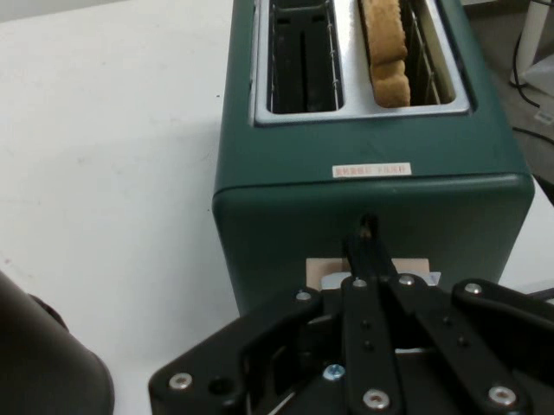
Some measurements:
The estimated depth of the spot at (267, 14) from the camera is 29.6 cm.
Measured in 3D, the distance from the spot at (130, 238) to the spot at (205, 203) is 6.3 cm.
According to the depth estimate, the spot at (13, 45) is 59.9 cm from the camera.
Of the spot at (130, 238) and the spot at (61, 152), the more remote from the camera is the spot at (61, 152).
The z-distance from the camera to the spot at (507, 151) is 21.2 cm.
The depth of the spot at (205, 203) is 41.8 cm.
